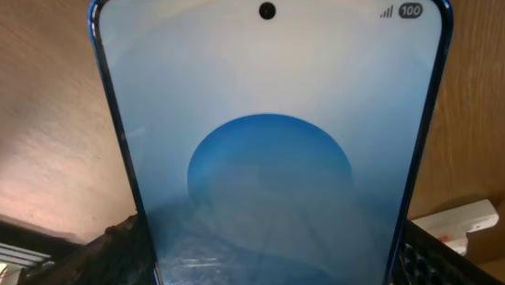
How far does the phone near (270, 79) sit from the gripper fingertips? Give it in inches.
2.1 in
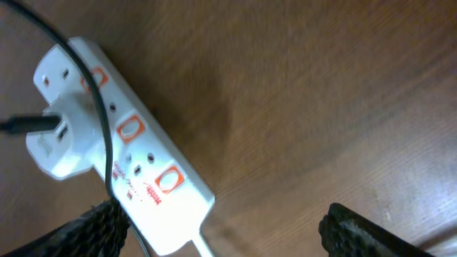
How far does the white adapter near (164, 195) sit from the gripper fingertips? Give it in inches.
4.4 in
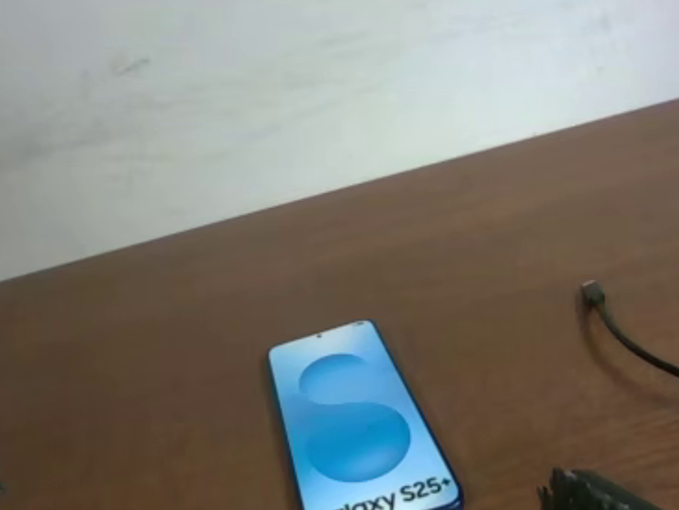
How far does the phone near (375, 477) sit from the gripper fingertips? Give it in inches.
8.5 in
